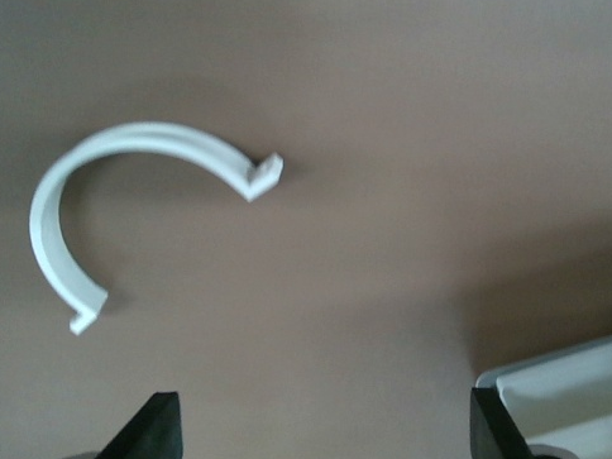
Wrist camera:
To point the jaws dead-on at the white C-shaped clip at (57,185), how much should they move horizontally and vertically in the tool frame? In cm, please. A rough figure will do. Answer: Move 18cm to the left and 7cm up.
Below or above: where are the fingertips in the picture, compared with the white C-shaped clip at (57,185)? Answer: In the picture, the fingertips are below the white C-shaped clip at (57,185).
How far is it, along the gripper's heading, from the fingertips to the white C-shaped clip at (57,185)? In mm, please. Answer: About 146mm along the axis.
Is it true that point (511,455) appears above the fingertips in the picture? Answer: No.
